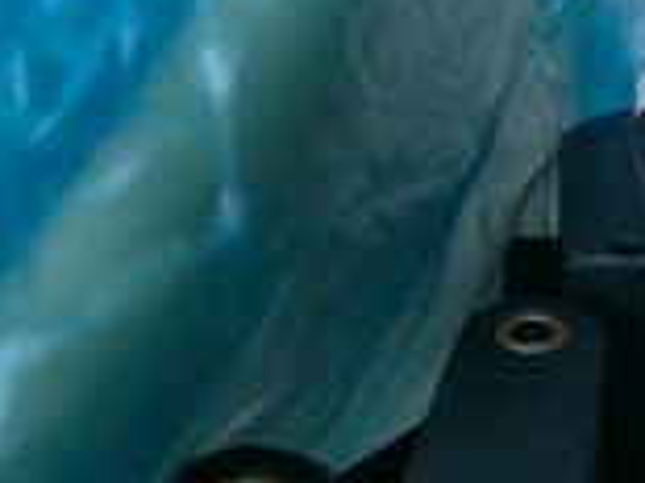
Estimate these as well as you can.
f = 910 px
- If you measured straight from point column 513, row 356 to point column 513, row 301 with a ruler, what would you get?
- About 0.3in.
- What's the range from the camera to point column 576, row 235?
- The camera is 3.2in from point column 576, row 235.
- In three-dimensional space, how far apart are point column 617, row 351 and point column 626, row 472?
- Around 0.4in.
- please estimate depth for point column 617, row 351
- It's 3.1in away.
- Distance of point column 276, row 451 from the lens?
- The camera is 2.6in from point column 276, row 451.
- Tell me the distance between the camera and point column 626, row 472.
- 3.2in from the camera.
